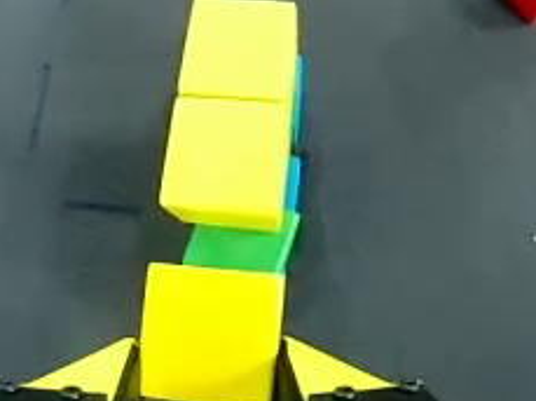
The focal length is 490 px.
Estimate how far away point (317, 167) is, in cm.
21.0
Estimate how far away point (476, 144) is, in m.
0.200
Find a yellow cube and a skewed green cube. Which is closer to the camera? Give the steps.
Yellow cube: pixel (211, 322), depth ≈ 10.0 cm
Skewed green cube: pixel (253, 252), depth ≈ 14.6 cm
Compare the depths: 10.0 < 14.6
Closer: yellow cube
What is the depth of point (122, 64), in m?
0.240
